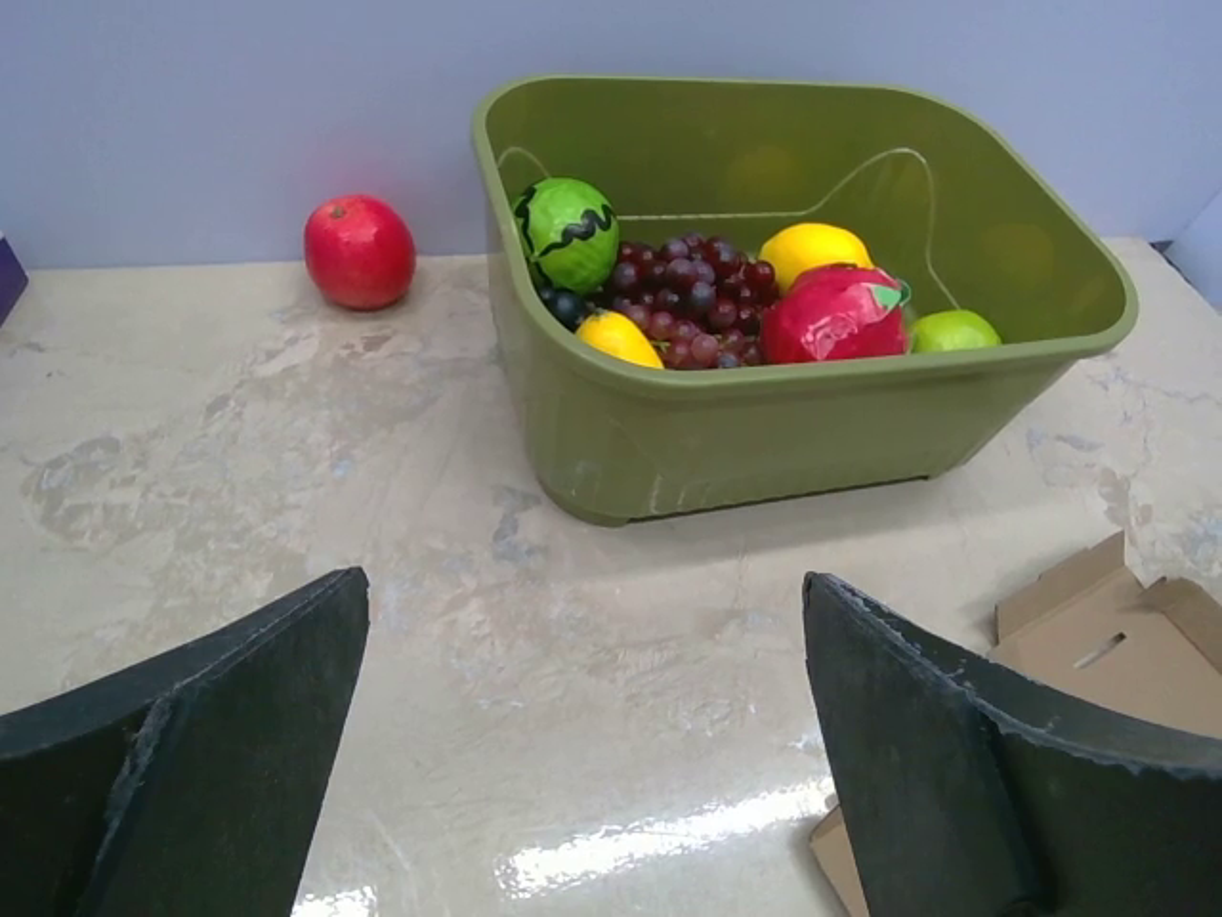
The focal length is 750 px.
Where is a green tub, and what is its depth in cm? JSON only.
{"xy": [736, 161], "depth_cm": 56.3}
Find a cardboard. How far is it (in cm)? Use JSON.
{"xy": [1131, 648], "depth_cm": 48.3}
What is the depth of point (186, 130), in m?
0.48
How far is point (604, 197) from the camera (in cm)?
50.6
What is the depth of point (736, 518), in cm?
50.2
